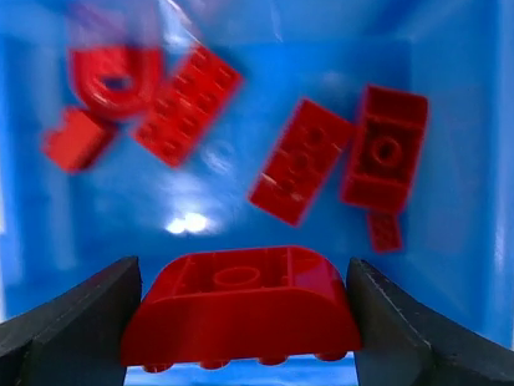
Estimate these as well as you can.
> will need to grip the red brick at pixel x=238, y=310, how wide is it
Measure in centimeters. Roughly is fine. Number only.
5
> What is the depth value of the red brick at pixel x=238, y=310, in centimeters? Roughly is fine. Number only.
12
